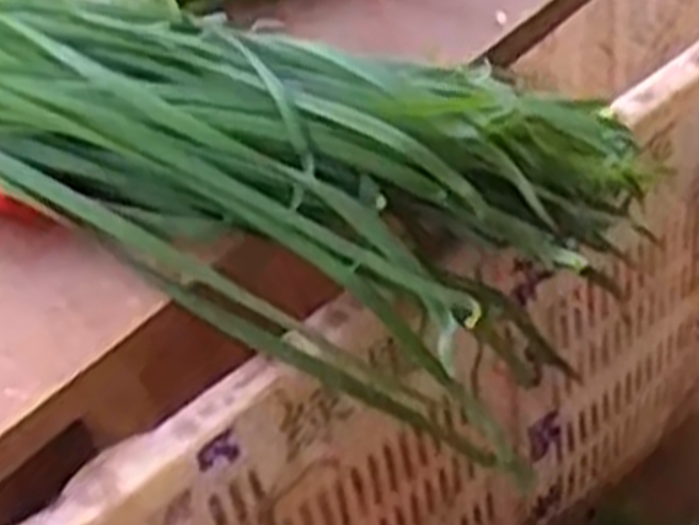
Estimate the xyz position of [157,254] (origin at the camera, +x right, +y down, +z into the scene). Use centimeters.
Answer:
(-8.4, -0.3, 61.2)

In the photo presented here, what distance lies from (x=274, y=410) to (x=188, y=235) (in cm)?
8.7

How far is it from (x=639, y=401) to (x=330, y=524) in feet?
0.85

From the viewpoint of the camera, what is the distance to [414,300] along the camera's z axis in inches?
23.55

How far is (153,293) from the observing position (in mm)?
613

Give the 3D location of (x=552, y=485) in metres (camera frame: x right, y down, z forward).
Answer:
(0.124, 0.136, 0.842)

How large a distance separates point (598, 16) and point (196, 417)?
0.52 metres

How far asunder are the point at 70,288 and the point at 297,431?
0.12 metres

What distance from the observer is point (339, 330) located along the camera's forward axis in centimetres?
61.6

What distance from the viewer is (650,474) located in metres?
0.98

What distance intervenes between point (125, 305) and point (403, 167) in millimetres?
134

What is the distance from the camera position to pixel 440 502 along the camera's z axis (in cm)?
76.3

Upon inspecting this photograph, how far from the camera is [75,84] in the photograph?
0.62 m

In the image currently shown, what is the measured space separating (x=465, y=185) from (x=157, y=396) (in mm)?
301

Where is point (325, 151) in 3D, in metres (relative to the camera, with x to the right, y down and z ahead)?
(-0.010, -0.048, 0.611)

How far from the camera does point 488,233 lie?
599 millimetres

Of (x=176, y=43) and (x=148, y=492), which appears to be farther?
(x=176, y=43)

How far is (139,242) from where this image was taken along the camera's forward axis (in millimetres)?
614

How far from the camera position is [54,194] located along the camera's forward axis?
627 millimetres
